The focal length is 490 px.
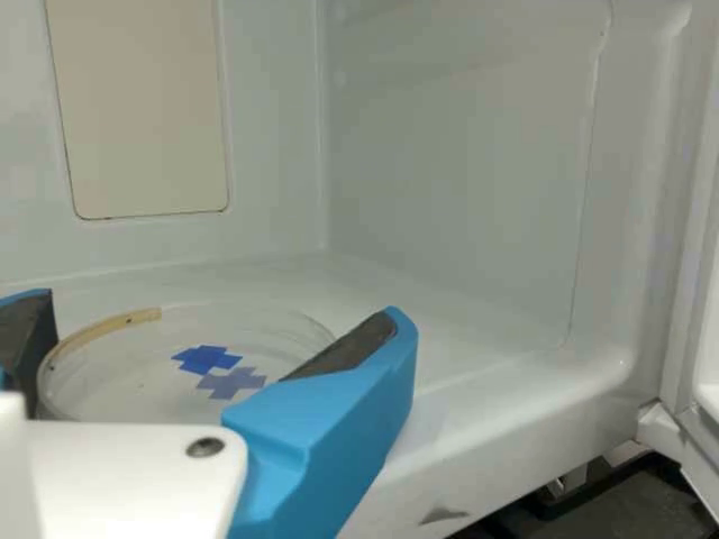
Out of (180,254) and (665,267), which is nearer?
(665,267)

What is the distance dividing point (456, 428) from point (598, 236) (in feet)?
0.348

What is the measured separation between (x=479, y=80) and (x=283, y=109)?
17.8 centimetres

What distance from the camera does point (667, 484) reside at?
21.7 centimetres

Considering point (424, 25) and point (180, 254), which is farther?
point (180, 254)

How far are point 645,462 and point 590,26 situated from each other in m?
0.195

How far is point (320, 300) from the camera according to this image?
1.036ft

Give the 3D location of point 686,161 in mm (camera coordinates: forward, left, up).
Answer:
(183, -119, 40)

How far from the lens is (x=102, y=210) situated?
34.1 cm

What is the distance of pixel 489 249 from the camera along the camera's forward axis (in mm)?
268

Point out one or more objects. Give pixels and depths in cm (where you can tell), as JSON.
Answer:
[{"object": "tan rim strip", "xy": [125, 323]}, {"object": "beige wall panel", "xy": [135, 102], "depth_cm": 33.6}, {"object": "white bracket", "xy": [125, 482]}]

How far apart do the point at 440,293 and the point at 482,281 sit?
0.037 meters

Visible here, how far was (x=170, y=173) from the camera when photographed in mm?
356

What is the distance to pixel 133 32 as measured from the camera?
0.327 metres

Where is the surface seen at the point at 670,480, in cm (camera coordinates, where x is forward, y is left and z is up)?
(22.0, -13.6, -9.4)

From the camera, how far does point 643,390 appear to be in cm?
21.7

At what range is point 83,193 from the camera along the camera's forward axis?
33.2 centimetres

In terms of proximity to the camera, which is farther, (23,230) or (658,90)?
(23,230)
